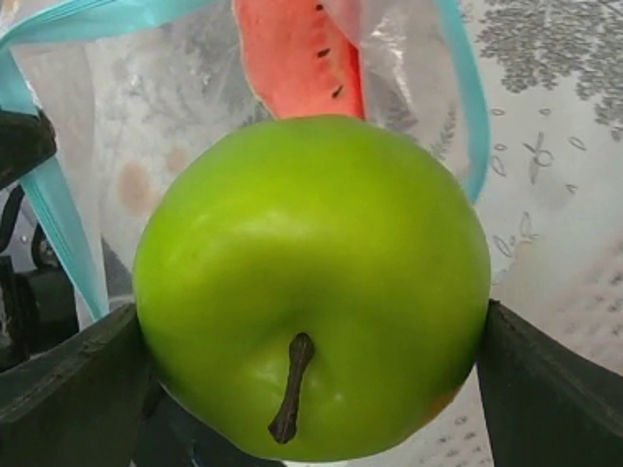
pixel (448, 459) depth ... 222 mm
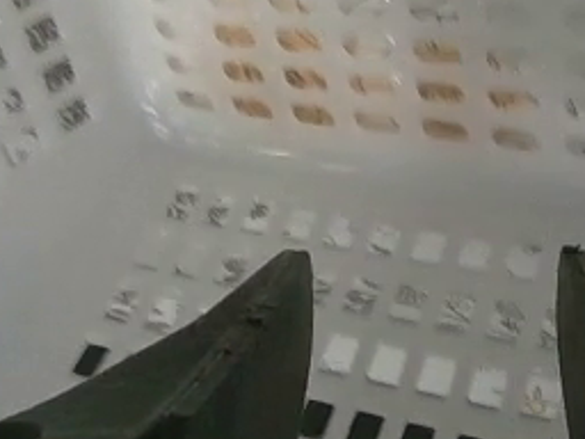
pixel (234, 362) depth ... 98 mm
